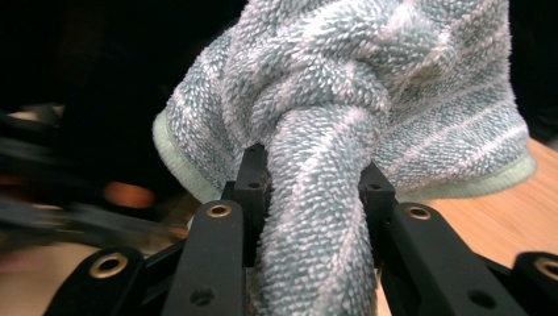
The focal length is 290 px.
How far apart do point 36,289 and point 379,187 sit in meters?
0.261

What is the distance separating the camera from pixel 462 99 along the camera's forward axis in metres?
0.103

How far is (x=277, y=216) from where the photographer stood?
7.4 cm

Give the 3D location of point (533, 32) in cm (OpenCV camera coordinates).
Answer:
(117.2, -57.7, 130.8)

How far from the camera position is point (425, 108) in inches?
4.01

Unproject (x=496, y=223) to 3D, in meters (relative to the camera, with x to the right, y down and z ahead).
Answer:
(0.222, 0.067, 0.289)

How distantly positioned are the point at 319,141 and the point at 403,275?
1.54 inches

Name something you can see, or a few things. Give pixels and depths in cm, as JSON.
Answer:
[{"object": "cloth", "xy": [316, 217], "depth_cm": 7.0}]

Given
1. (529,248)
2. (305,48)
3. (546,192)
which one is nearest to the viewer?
(305,48)

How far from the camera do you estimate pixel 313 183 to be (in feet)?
0.245

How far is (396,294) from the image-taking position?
6.7 cm

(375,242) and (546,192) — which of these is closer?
(375,242)

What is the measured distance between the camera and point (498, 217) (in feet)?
0.963

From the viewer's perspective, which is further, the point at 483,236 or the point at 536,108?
the point at 536,108

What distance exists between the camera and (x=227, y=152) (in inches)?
4.68

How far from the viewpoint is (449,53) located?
87mm

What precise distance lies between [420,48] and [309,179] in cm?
5.2

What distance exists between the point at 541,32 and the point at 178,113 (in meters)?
1.774
